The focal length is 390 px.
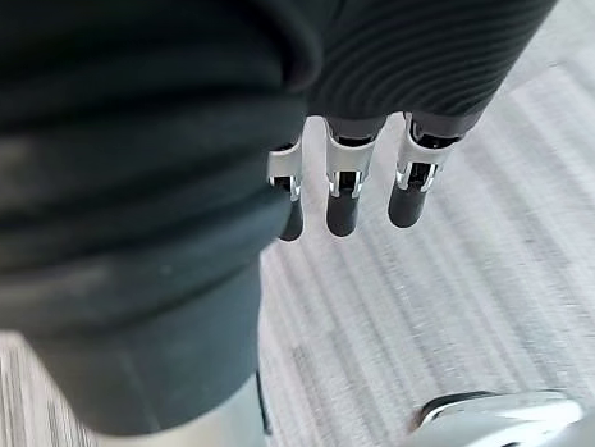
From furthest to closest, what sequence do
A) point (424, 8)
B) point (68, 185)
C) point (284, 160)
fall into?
point (284, 160) > point (424, 8) > point (68, 185)

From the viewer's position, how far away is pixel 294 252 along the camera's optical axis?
0.671 metres

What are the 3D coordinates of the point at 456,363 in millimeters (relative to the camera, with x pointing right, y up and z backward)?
(225, -197, -525)

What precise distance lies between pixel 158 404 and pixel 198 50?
50 mm

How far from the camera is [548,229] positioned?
528 mm

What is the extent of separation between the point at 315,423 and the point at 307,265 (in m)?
0.251

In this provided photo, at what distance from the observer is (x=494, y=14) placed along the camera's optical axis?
2.86 inches

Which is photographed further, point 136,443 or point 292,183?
point 292,183

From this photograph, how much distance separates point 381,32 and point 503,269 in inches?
21.49

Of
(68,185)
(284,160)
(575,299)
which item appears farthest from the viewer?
(575,299)

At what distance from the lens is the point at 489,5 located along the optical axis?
0.070m

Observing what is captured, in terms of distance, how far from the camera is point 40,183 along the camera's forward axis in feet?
0.147

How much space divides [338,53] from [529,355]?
1.819 feet

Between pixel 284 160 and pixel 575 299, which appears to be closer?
pixel 284 160

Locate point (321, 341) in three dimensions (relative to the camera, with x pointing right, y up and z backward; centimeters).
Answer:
(4.0, -19.0, -60.9)

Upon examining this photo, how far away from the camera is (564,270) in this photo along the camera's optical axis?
500mm

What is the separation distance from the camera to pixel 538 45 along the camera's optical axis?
61.2 cm

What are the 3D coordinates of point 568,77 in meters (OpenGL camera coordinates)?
(0.403, 0.215, -0.583)

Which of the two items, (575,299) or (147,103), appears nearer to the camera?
(147,103)

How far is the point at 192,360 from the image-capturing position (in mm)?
59

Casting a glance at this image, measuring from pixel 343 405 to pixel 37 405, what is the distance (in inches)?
27.10

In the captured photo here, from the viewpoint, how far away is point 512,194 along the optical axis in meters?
0.562

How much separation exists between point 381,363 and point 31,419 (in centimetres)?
77.7
